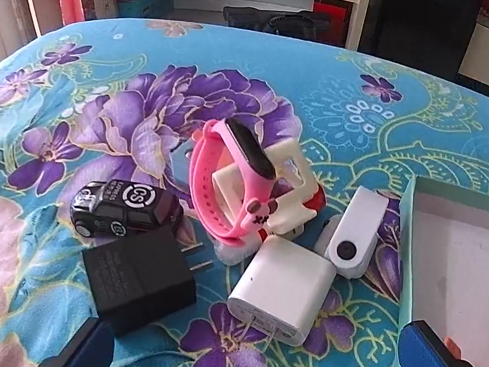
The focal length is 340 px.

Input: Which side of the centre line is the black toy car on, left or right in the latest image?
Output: Left.
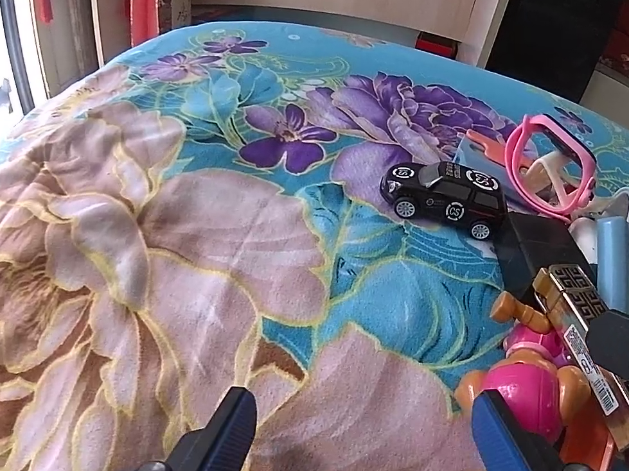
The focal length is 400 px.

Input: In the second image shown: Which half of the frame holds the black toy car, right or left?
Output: Right.
